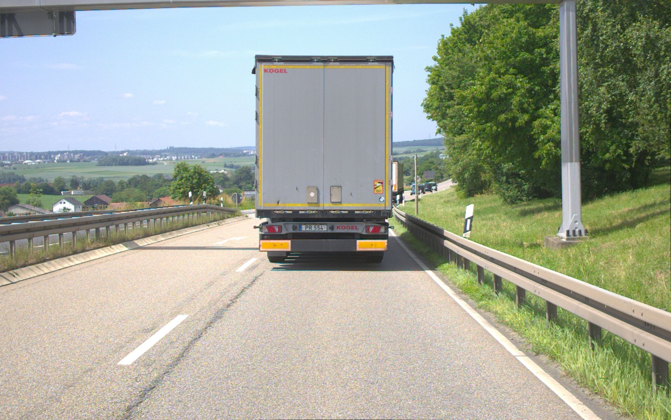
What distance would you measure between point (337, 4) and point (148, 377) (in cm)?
1981

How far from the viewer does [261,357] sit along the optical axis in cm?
1104

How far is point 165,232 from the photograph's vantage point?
119ft

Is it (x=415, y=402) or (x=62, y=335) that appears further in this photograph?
(x=62, y=335)

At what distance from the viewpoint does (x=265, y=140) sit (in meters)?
21.2

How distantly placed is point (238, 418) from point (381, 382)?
1787mm

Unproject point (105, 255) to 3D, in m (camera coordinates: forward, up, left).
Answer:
(26.65, -1.10, 5.07)

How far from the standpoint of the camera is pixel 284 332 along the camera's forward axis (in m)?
12.9

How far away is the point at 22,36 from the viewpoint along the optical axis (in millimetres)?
30086

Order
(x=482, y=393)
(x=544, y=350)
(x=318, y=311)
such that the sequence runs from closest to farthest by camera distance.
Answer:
(x=482, y=393)
(x=544, y=350)
(x=318, y=311)

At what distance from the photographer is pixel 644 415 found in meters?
7.77

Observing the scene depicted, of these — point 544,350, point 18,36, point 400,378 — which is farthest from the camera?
point 18,36

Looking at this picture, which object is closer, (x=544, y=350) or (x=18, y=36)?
(x=544, y=350)

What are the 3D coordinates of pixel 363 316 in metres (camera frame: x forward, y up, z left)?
(14.67, -1.35, -0.38)

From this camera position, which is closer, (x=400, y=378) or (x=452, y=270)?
(x=400, y=378)

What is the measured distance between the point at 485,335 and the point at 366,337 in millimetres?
1318

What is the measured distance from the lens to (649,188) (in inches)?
1789

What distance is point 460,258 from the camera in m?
22.7

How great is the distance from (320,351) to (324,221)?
13677mm

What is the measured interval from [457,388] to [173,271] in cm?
1369

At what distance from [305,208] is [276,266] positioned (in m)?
2.56

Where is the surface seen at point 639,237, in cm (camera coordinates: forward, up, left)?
(2495, -65, -637)

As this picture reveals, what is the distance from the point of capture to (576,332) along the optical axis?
36.3 ft
